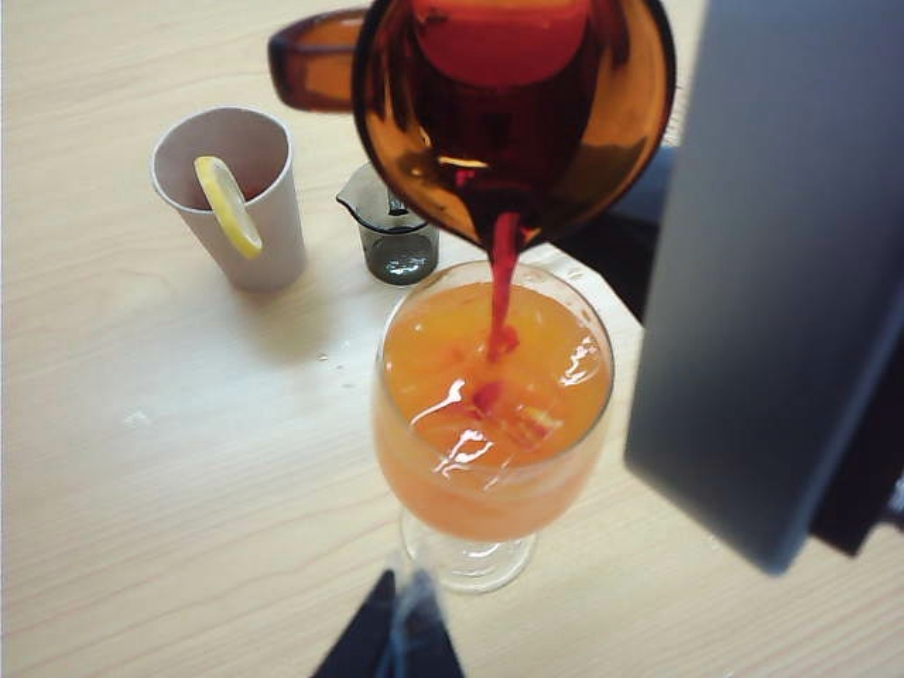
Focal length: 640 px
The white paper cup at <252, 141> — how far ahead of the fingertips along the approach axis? Approximately 12.4 in.
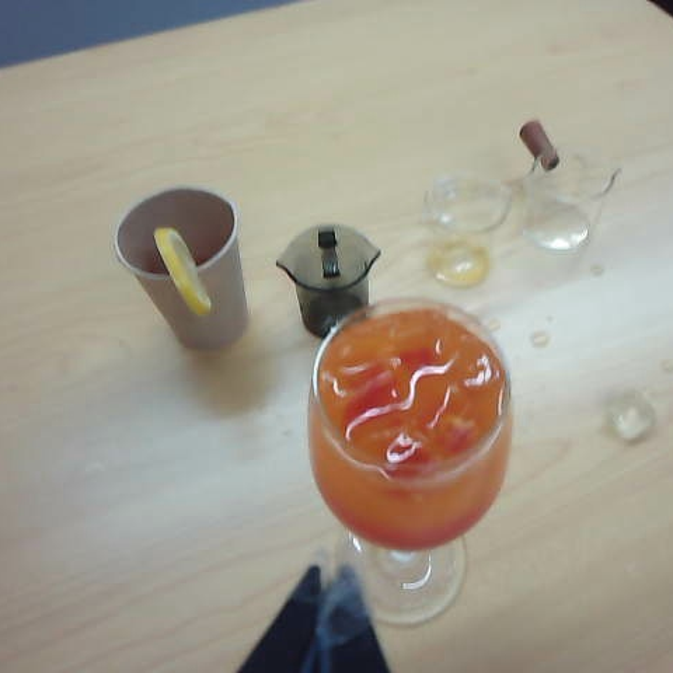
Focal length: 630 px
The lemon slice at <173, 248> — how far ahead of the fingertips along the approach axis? Approximately 10.1 in.
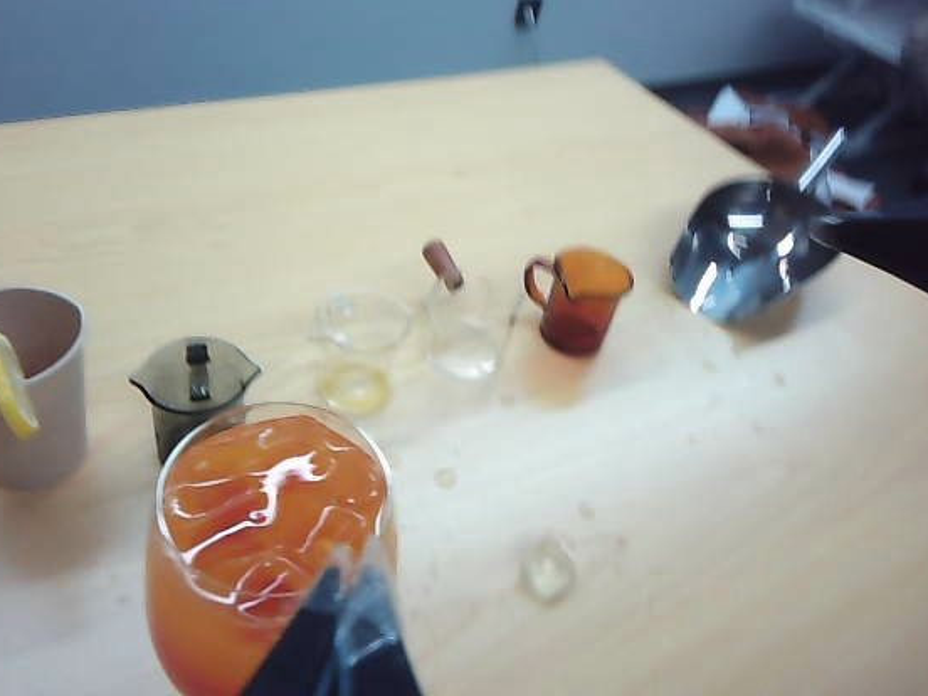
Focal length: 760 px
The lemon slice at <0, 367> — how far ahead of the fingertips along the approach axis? Approximately 8.3 in.
